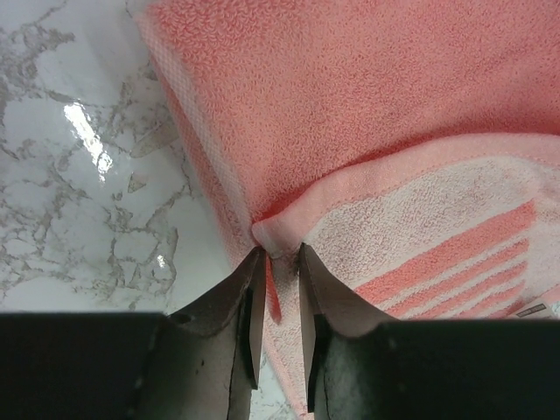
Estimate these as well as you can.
Along the line the hand is pointing, how far ahead of the fingertips does the small white label lie?
A. 0.4 inches B. 0.8 inches
Answer:
B. 0.8 inches
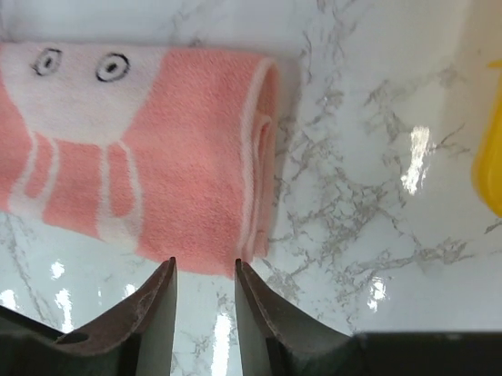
Along the line the hand is pointing, how far ahead of the fingertips does the towel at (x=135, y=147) lie?
A. 6.0 inches B. 1.9 inches C. 3.4 inches
Answer:
C. 3.4 inches
